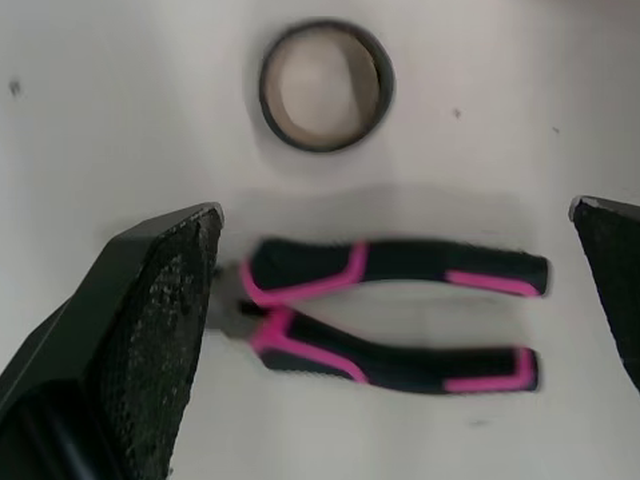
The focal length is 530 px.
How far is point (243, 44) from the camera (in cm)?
16.0
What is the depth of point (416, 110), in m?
0.159
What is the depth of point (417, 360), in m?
0.158
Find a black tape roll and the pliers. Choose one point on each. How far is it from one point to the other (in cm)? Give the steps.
Black tape roll: at (368, 62), depth ≈ 15.2 cm
Pliers: at (287, 272), depth ≈ 15.1 cm
Gap across the image ≈ 6.5 cm
Depth gap = 15.2 - 15.1 = 0.1 cm
Straight-line distance = √(gap across the image² + depth gap²) = √(6.5² + 0.1²) = 6.5 cm
